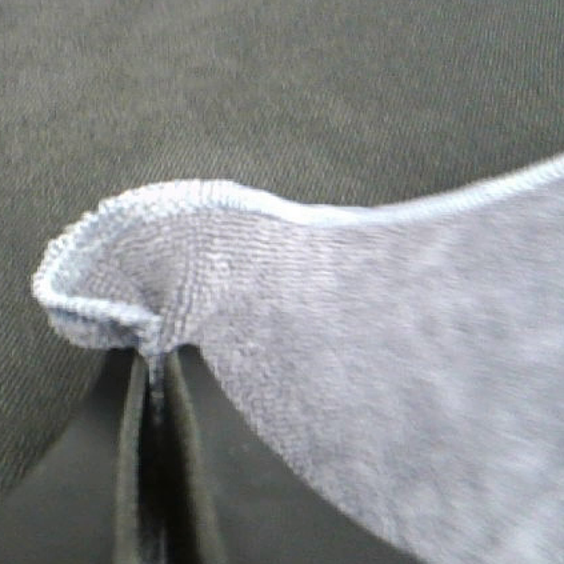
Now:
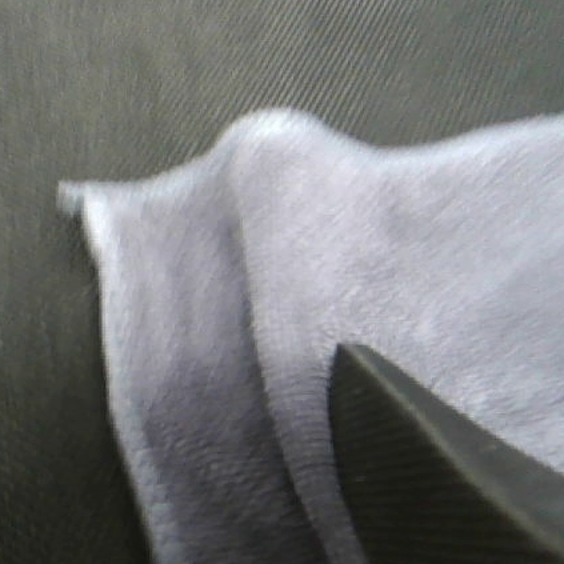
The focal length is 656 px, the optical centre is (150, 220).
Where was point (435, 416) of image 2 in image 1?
on the gripper
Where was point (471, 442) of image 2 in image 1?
on the gripper
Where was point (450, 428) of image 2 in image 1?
on the gripper
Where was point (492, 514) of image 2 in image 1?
on the gripper
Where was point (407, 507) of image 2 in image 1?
on the gripper
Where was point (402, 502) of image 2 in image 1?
on the gripper
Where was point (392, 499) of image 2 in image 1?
on the gripper
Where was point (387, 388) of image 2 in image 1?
on the gripper
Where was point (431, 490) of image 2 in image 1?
on the gripper
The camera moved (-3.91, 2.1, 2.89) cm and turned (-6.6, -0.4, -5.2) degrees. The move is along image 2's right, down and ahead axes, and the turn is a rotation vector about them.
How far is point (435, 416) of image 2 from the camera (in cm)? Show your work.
Same point in image 1: it moves with the camera, so can't triangulate
Depth by eye ≈ 9.1 cm
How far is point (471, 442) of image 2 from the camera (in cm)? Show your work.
Same point in image 1: it moves with the camera, so can't triangulate
Depth by eye ≈ 8.5 cm
